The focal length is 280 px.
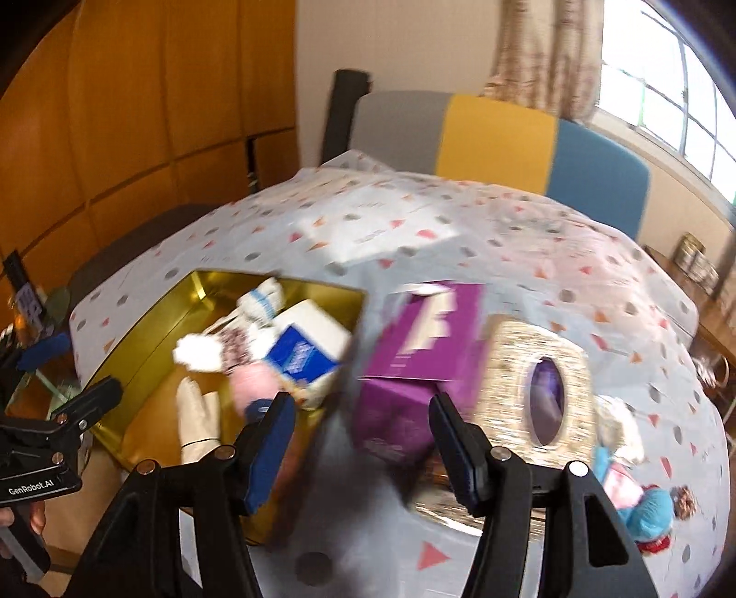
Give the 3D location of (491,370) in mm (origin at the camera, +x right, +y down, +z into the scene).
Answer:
(93, 35, 185)

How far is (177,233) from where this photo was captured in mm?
625

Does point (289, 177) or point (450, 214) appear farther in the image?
point (289, 177)

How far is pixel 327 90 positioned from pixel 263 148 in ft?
1.50

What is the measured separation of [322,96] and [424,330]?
4.997ft

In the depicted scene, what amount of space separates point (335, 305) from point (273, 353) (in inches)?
4.13

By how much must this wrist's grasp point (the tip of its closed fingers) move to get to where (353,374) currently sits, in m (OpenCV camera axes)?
(-0.009, 0.021, 0.176)

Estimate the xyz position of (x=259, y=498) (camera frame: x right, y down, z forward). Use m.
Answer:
(-0.029, 0.050, 0.066)

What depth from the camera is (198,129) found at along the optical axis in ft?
2.68

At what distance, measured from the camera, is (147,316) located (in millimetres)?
303

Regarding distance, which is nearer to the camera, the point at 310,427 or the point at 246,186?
the point at 310,427

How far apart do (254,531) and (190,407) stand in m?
0.13

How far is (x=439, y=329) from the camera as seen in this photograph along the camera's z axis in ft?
0.55

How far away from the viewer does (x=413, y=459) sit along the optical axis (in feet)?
0.68

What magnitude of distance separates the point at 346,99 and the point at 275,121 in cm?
43.3

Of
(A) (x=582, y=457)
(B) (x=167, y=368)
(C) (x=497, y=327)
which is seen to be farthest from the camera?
(B) (x=167, y=368)

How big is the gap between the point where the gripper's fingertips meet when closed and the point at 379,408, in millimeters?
50

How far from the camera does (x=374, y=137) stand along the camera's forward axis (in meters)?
0.92

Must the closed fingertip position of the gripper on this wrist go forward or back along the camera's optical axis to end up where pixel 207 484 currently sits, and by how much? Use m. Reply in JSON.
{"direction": "back", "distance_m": 0.071}

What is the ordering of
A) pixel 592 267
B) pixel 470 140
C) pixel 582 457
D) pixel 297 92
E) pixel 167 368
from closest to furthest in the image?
pixel 582 457, pixel 167 368, pixel 592 267, pixel 470 140, pixel 297 92

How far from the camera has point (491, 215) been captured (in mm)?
696

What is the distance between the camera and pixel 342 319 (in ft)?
1.15

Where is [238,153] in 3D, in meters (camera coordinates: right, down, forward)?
(-0.569, -0.783, 1.062)

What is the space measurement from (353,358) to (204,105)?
1.22 meters

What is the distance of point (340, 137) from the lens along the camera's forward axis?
40.73 inches

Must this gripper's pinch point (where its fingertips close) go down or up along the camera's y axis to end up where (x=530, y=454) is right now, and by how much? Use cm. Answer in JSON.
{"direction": "down", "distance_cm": 4.5}

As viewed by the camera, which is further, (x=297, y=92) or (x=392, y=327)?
(x=297, y=92)
